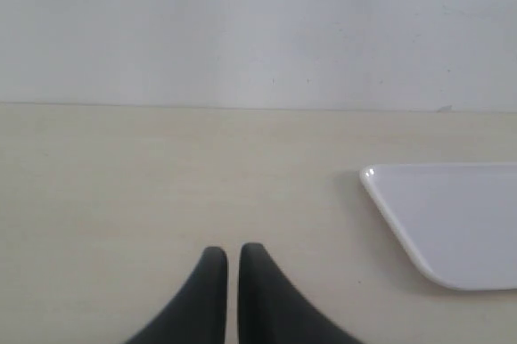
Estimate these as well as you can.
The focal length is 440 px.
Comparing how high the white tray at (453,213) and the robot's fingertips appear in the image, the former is higher.
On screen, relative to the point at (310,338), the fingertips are higher.
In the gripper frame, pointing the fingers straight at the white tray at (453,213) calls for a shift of 22.4 centimetres to the right and 11.9 centimetres down.
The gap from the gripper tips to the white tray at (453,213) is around 40.2 centimetres.
